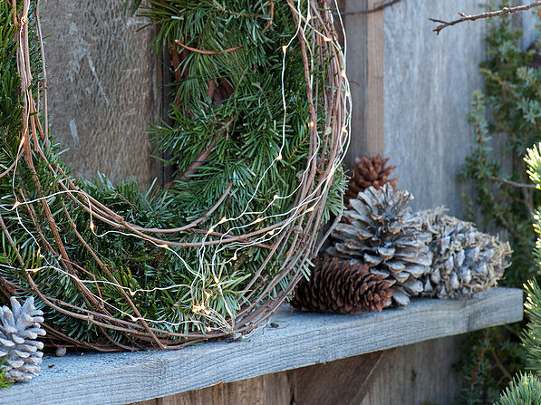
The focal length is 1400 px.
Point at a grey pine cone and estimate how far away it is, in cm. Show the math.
Location: (385, 239)
Edges: (356, 196), (420, 294)
Size in the image = √((420 - 356)² + (294 - 196)²) = 117 px
True size ≈ 11.0 cm
Depth = focal length · true size / size in the image = 1400 · 11.0 / 117 = 131.6 cm
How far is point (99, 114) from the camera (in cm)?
132.5
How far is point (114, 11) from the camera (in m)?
1.34
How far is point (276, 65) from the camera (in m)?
1.25
